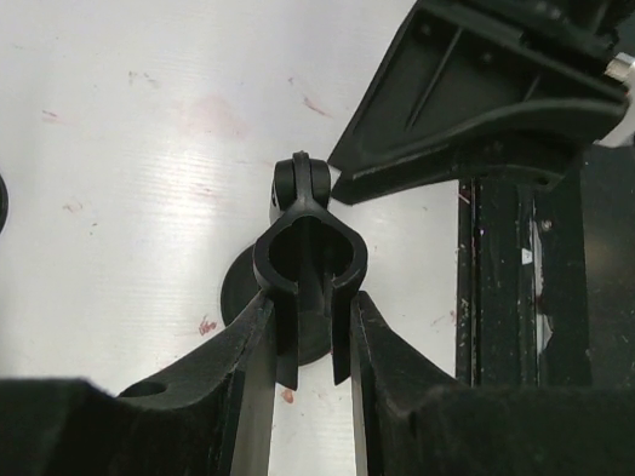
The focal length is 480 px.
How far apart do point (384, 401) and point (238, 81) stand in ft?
1.43

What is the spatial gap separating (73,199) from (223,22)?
220 mm

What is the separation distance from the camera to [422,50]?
20.7 centimetres

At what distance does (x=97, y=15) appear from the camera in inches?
17.45

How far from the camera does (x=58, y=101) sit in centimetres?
42.2

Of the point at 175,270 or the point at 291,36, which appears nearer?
the point at 175,270

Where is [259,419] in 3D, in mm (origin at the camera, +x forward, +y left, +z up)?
(105, 13, -40)

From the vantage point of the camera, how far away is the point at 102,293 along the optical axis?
1.311 feet

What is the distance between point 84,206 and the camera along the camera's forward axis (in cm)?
41.0

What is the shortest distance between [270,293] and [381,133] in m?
0.10

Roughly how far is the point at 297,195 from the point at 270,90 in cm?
34.4

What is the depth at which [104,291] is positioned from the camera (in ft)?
1.31

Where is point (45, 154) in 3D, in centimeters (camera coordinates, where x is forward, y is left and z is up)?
(41.2, 23.2, 7.1)

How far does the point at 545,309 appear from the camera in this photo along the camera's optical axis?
47.4 centimetres

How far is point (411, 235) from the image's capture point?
0.46 metres

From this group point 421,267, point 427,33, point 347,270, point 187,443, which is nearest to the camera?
point 187,443

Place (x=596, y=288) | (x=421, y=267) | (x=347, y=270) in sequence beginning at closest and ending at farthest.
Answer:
(x=347, y=270), (x=421, y=267), (x=596, y=288)

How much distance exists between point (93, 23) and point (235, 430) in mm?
469

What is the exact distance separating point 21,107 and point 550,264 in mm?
522

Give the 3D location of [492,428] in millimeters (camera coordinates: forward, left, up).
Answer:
(32, -12, -13)

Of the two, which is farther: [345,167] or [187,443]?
[345,167]

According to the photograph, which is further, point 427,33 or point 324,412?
point 324,412

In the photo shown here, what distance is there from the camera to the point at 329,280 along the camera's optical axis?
0.16 metres
